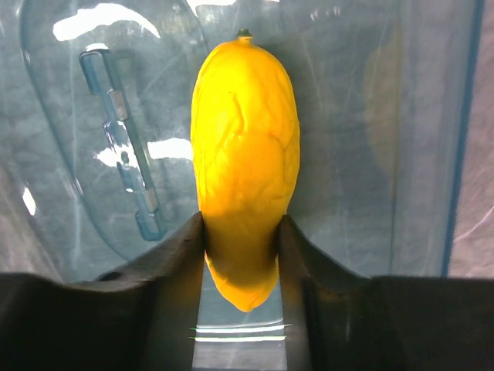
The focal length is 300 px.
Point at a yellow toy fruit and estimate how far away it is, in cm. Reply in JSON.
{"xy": [245, 148], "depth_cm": 11.1}
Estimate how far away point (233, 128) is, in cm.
10.9
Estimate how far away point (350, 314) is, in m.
0.043
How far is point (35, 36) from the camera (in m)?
0.150
